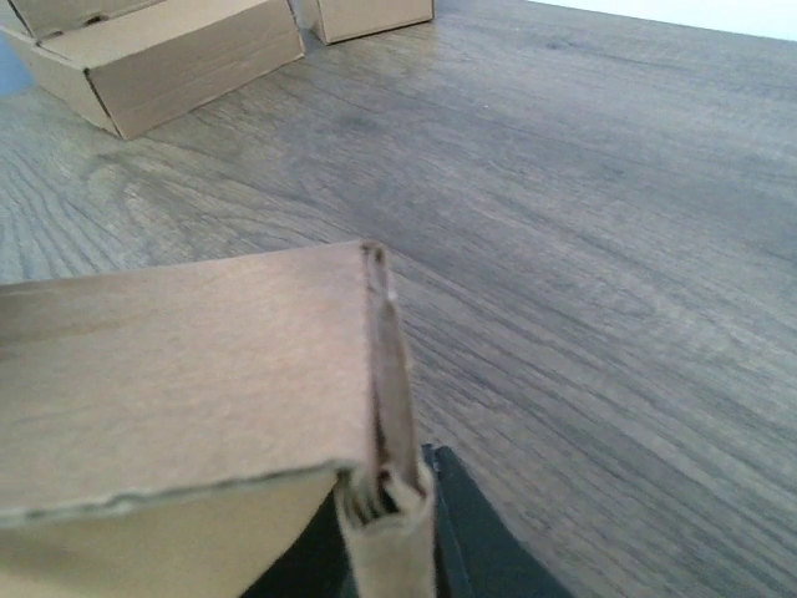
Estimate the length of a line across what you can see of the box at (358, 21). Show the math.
Actual span ≈ 11.6 cm
Opposite edges: (305, 21), (424, 21)
Span in the image = 424 - 305 = 119 px
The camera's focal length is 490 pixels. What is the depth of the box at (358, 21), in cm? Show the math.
Depth = focal length * actual span / span in the image = 490 * 11.6 / 119 = 47.8 cm
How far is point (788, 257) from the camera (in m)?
0.219
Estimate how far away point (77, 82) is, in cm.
34.9
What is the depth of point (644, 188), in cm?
26.3
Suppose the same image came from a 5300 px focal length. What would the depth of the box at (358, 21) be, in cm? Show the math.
Depth = focal length * actual span / span in the image = 5300 * 11.6 / 119 = 516.6 cm
